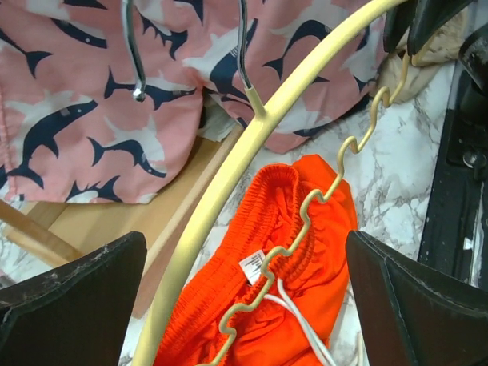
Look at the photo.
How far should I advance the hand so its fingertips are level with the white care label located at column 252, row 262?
Approximately 4.5 inches
